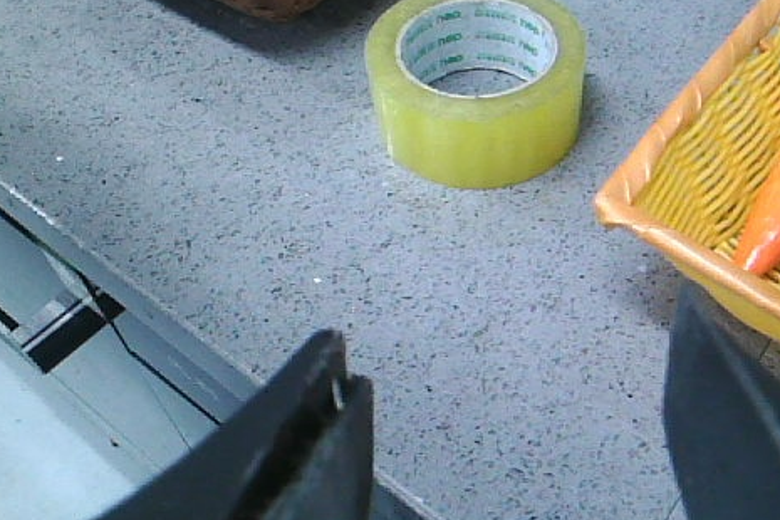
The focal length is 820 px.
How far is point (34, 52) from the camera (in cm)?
48.8
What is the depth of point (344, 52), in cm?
48.6
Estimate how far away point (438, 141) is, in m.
0.39
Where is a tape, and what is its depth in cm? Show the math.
Pixel: (488, 140)
Opposite edges: (371, 84), (581, 84)
Size in the image = 581 - 371 = 210 px
Real size ~ 10.1 cm
Depth = focal length * real size / size in the image = 820 * 10.1 / 210 = 39.4 cm
